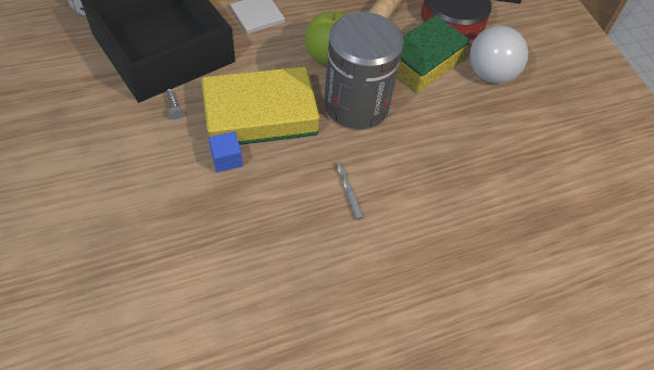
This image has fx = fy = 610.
> How distant is the block at pixel (225,151) from the can at pixel (457,5)?
[A] 20.3 cm
[B] 34.4 cm
B
> Which is further off, point (74,144) or the tile at pixel (258,13)?
[A] the tile at pixel (258,13)
[B] point (74,144)
A
> Please tell me the depth of the block at pixel (225,151) as seen from the camera.
[A] 61.5 cm
[B] 92.2 cm
A
